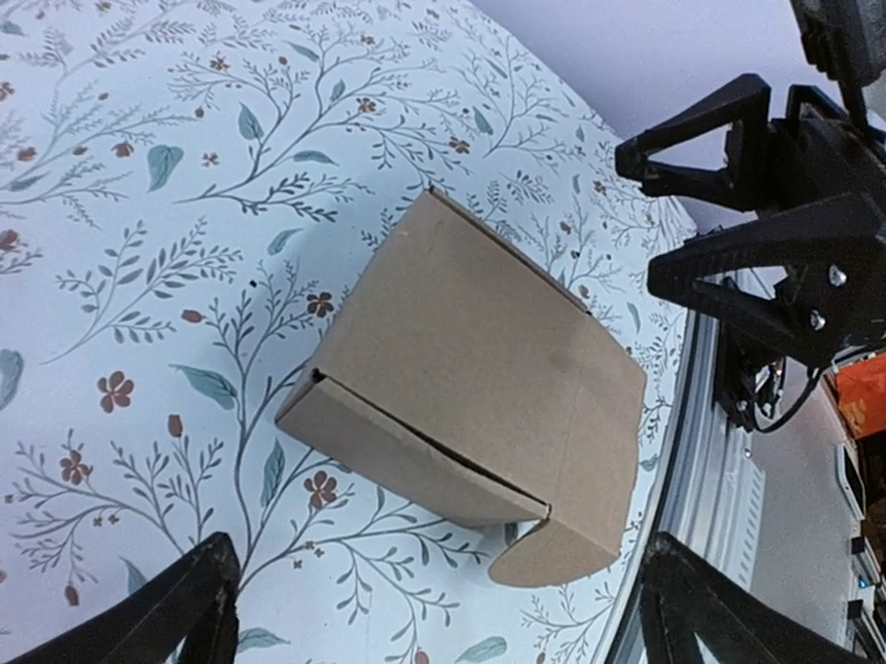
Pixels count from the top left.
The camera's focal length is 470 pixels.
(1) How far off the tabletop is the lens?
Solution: ~0.199 metres
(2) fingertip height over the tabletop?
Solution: ~0.106 metres
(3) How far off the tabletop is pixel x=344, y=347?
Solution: ~0.062 metres
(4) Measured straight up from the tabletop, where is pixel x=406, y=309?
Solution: ~0.062 metres
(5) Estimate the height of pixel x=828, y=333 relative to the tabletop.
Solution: ~0.167 metres
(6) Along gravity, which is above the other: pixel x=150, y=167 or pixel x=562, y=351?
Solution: pixel x=562, y=351
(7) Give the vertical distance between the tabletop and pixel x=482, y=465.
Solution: ~0.062 metres
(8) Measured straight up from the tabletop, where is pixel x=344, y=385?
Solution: ~0.062 metres
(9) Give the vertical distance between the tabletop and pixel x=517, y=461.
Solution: ~0.061 metres
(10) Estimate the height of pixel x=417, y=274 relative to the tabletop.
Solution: ~0.061 metres
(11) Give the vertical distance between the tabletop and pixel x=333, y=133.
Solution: ~0.000 metres
